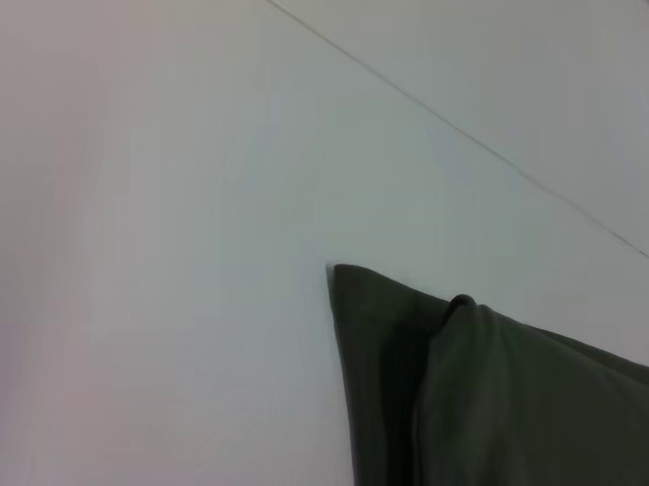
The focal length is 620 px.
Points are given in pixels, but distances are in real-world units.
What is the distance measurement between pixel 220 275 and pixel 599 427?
203 mm

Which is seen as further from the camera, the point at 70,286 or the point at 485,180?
the point at 485,180

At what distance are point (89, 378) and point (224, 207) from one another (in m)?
0.08

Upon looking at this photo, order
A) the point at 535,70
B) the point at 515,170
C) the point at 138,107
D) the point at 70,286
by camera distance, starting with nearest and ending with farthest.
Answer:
1. the point at 70,286
2. the point at 138,107
3. the point at 515,170
4. the point at 535,70

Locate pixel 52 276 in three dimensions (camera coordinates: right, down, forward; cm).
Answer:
(-7.7, 0.9, 18.1)

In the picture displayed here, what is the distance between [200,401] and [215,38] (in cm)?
16.5

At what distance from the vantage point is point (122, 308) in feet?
0.62

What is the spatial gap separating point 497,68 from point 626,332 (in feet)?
0.68

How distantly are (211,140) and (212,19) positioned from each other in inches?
2.79

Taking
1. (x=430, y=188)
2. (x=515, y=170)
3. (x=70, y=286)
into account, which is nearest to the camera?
(x=70, y=286)

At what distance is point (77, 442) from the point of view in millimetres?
164

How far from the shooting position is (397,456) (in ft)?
0.74

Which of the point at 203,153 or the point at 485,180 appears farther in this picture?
the point at 485,180

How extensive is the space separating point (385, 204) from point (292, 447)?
0.437 feet

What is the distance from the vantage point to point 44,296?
177mm

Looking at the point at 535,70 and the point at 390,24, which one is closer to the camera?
the point at 390,24

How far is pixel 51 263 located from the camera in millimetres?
183

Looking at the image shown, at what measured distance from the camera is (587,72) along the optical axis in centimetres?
57.7

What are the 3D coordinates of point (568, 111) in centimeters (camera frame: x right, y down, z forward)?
(20.1, -10.8, 50.0)

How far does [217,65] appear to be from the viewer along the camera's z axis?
269 millimetres

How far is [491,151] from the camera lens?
388 millimetres

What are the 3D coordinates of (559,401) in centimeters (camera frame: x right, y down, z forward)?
(11.1, 7.2, 28.7)

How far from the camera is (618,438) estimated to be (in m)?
0.30
